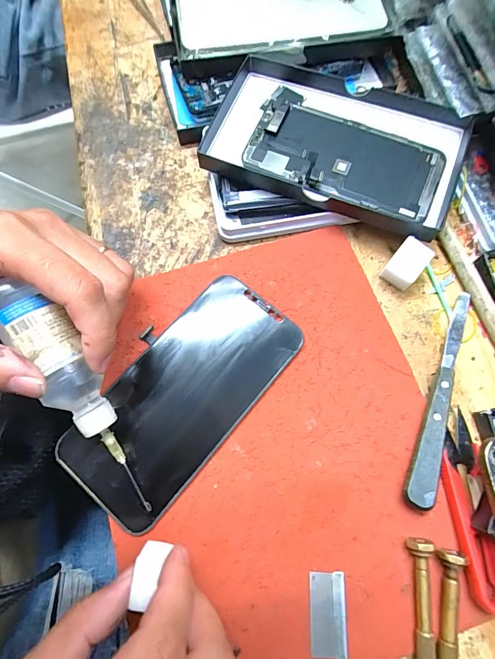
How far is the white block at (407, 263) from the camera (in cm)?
24.6
